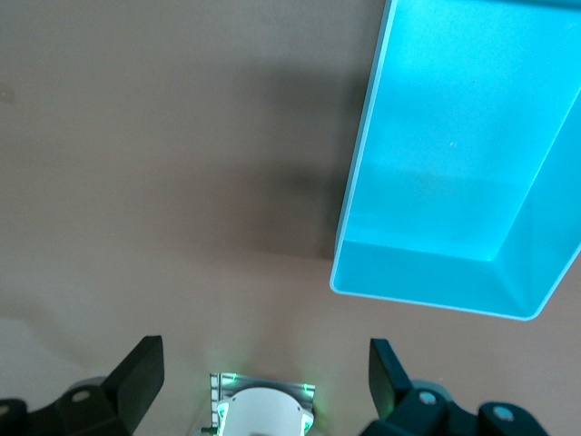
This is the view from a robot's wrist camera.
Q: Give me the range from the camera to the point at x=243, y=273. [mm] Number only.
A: 530
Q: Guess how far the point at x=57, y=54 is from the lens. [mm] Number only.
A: 397
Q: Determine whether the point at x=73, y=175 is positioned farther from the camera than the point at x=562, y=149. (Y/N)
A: Y
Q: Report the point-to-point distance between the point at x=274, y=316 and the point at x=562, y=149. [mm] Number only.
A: 442
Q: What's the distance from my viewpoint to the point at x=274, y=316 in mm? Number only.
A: 568
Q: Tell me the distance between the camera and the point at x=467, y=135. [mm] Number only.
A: 404
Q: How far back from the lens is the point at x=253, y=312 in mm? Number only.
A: 566
